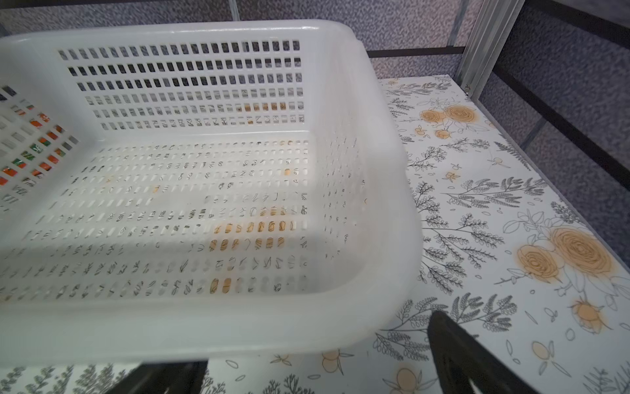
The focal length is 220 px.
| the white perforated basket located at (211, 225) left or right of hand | left |
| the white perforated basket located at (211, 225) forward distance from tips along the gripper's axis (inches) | 4.2 |
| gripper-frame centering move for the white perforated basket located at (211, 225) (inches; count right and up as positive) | -3.9, -0.9 |
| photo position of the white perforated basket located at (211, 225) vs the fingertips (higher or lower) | higher |
